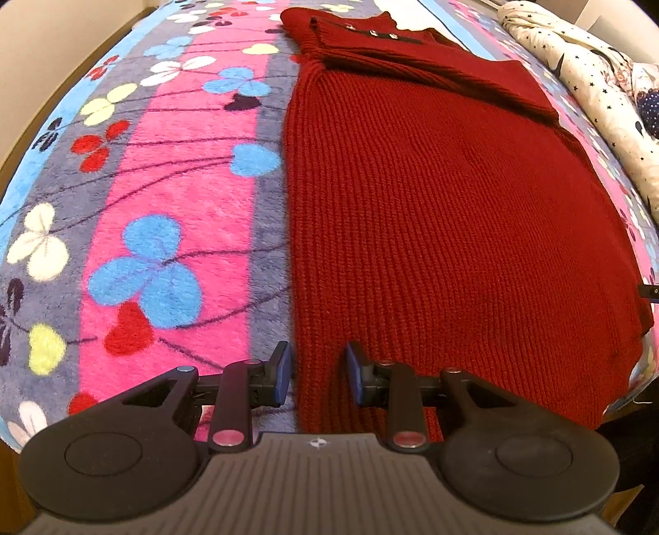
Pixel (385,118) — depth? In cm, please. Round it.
Pixel (385,118) sits about 25 cm away.

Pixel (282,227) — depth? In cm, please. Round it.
Pixel (282,227) sits about 19 cm away.

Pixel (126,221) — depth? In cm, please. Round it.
Pixel (126,221) sits about 17 cm away.

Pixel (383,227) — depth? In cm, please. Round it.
Pixel (383,227) sits about 20 cm away.

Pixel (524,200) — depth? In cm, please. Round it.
Pixel (524,200) sits about 25 cm away.

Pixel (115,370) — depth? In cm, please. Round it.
Pixel (115,370) sits about 14 cm away.

